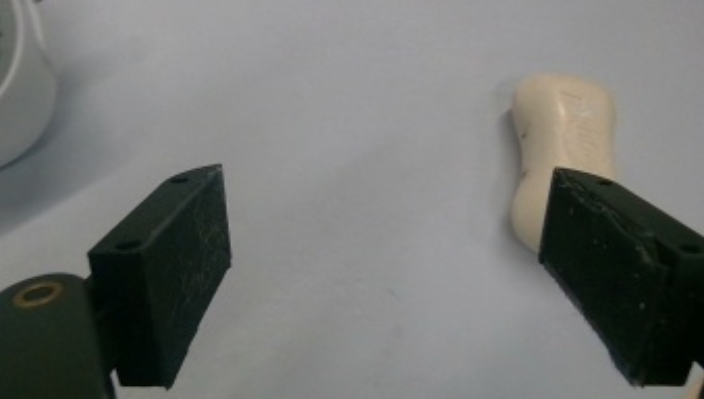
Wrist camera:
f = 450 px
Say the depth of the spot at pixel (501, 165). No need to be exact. Close to 22 centimetres.
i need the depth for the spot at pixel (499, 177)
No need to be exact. The depth is 22 centimetres.
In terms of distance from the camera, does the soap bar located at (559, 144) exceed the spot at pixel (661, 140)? No.
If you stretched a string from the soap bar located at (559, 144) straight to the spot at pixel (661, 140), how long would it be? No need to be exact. The distance is about 9 centimetres.
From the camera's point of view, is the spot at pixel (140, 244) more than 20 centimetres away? No.
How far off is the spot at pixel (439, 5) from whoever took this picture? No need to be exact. It's roughly 26 centimetres from the lens.
